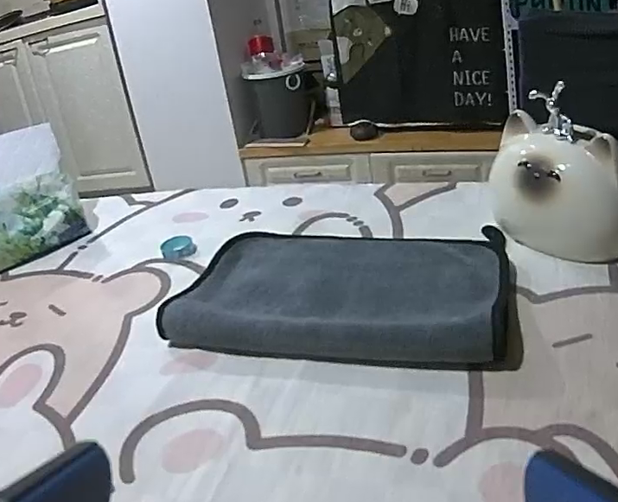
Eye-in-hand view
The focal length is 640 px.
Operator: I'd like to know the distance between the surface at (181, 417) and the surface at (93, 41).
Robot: 7.6 ft.
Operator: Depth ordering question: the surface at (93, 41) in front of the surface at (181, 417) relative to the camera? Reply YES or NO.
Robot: NO.
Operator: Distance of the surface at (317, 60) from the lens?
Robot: 8.5 ft.
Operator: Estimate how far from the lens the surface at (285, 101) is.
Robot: 7.9 ft.
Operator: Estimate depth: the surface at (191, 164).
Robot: 8.5 ft.
